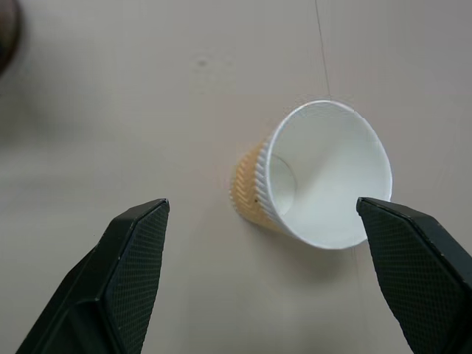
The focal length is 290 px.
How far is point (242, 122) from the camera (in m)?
0.23
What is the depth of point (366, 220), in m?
0.10
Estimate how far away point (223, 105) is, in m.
0.23
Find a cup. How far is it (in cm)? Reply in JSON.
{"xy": [318, 177], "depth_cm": 20.8}
